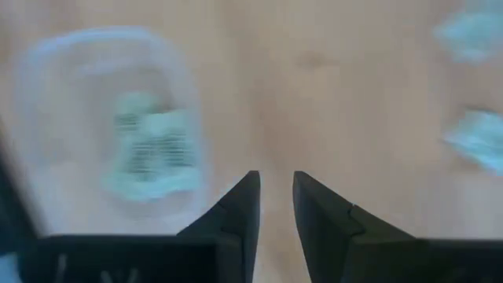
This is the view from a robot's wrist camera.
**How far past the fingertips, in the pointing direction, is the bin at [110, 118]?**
8.6 cm

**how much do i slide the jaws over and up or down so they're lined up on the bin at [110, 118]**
Left 11.5 cm; up 0.5 cm

